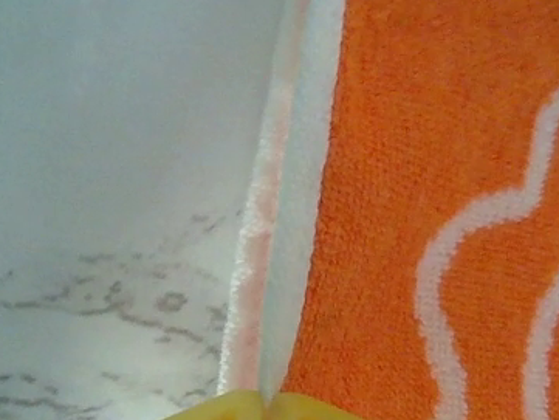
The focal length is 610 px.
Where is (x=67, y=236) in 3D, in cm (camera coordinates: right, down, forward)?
(-4.0, 0.5, 11.2)

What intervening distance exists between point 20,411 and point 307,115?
7.9 cm

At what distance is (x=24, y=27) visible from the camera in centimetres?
10.7

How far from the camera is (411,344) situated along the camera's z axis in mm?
126

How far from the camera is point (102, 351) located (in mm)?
116

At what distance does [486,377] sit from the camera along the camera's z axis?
13.0 centimetres

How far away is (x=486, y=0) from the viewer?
129 millimetres

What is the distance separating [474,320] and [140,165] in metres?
0.076

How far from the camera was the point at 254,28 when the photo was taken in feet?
0.390

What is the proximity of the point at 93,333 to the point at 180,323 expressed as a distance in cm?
1.7

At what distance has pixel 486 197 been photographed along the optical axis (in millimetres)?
129

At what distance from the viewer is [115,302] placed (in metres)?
0.116

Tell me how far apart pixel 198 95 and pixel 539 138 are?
0.073 metres

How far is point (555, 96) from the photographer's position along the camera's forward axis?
13.3 centimetres

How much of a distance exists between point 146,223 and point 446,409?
0.074m

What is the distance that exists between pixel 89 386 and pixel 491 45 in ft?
0.352

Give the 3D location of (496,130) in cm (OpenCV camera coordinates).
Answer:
(4.5, -1.6, 12.9)

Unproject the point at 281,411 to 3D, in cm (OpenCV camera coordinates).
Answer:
(0.0, 2.8, 8.2)
